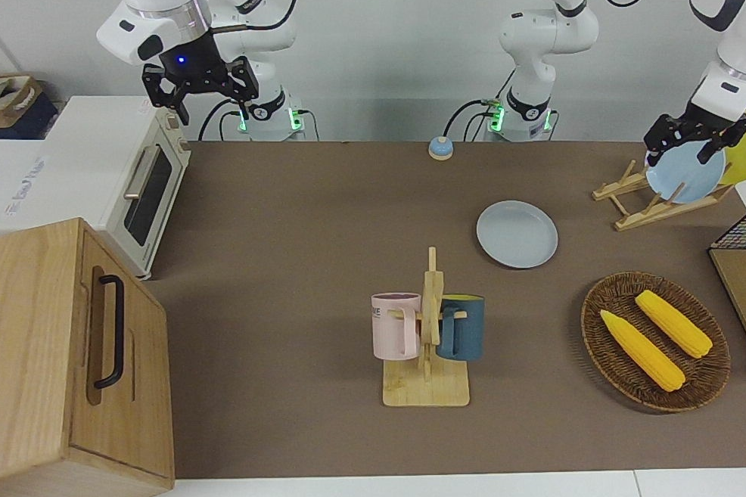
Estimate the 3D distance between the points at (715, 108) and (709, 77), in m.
0.05
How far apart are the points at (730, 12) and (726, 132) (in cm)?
23.9
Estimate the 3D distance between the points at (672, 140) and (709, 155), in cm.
9.3
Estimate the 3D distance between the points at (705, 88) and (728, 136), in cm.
19.8
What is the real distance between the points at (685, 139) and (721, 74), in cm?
13.1
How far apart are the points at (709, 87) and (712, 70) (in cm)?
2.8
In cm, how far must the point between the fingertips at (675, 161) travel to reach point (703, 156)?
4.4
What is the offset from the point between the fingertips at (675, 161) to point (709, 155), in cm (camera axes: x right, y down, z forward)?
4.4, -0.7, -2.4
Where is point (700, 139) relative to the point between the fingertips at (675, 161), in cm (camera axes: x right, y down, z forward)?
0.5, -2.7, -6.0
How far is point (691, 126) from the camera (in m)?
0.73
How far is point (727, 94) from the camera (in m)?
0.62
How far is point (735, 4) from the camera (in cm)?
59.8
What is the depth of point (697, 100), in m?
0.64
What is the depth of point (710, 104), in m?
0.63
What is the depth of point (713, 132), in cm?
73.4
